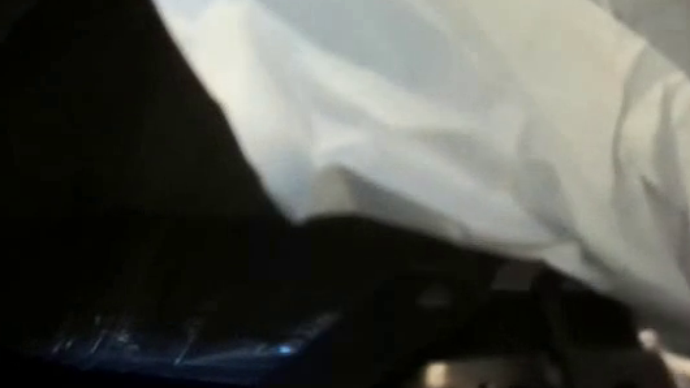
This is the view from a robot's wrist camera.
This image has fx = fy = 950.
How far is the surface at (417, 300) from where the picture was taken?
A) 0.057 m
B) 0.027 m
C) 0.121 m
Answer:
C
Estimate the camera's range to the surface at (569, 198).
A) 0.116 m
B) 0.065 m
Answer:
A
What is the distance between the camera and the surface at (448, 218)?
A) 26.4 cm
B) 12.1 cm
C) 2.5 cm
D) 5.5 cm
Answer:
B
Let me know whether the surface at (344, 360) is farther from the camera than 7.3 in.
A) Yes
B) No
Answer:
B
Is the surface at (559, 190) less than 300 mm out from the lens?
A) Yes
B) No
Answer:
A
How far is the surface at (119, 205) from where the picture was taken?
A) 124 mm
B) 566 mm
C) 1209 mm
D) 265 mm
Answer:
B
